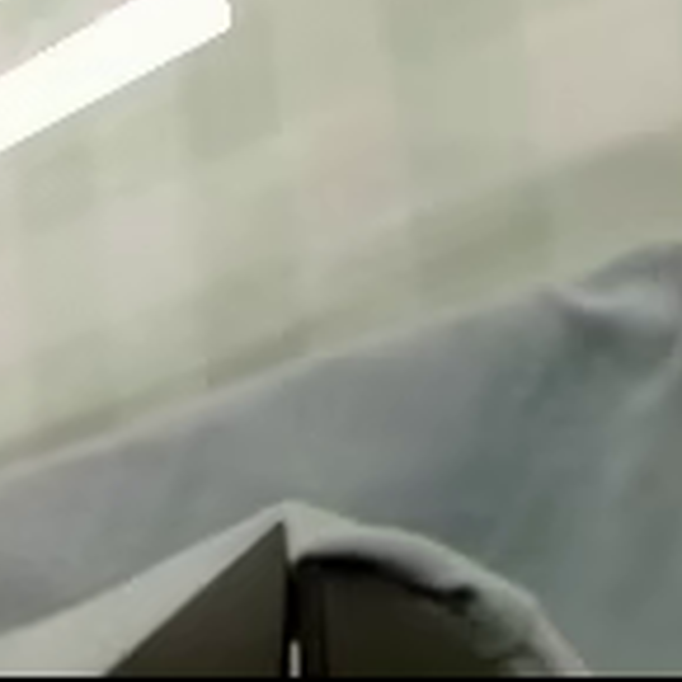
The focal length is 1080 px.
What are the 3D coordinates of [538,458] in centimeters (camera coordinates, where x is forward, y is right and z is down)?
(27.6, 5.0, 3.0)

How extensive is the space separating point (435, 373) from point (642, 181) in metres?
0.072

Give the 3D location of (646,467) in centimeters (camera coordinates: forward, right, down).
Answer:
(26.1, 7.3, 3.0)

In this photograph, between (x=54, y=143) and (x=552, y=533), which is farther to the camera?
(x=54, y=143)

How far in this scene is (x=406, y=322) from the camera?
0.300 meters

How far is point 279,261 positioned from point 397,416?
0.206 feet

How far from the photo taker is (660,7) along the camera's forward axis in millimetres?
270

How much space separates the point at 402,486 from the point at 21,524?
0.148 m

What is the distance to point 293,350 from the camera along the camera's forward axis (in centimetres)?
31.9

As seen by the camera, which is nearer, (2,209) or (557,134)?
(557,134)

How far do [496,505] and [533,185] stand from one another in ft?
0.274

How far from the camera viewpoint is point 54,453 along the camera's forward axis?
36.1 centimetres

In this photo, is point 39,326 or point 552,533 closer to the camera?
point 552,533

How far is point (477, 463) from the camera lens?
284 millimetres

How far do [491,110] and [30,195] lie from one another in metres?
0.180

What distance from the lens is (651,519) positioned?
0.259 m

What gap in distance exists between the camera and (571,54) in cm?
28.1

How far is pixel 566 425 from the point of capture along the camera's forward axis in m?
0.272

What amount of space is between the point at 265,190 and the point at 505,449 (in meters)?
0.111

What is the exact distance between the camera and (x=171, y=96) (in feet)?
1.162

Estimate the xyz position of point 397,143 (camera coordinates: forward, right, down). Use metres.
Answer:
(0.307, 0.016, -0.056)
